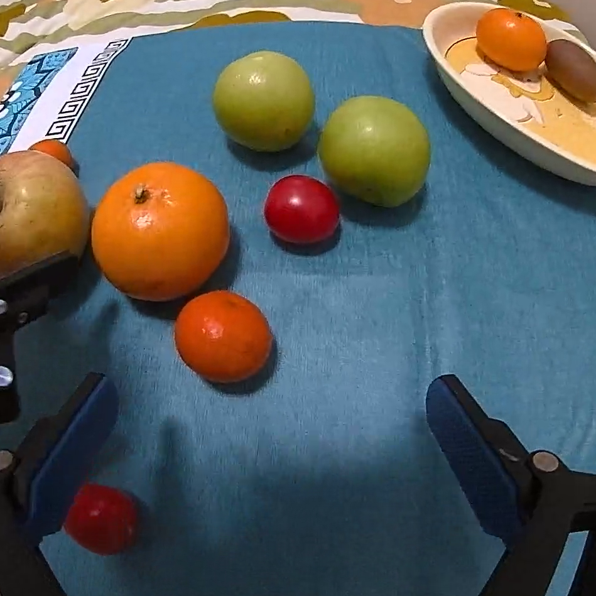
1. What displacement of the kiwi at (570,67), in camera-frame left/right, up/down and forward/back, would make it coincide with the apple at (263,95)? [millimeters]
229 left; 68 down; 18 back
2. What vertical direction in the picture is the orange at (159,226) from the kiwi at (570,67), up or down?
down
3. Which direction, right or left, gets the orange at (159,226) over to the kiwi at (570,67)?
right
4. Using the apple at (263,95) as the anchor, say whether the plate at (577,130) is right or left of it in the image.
right
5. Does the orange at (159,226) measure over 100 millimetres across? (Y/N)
N
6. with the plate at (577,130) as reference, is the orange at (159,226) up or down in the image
down
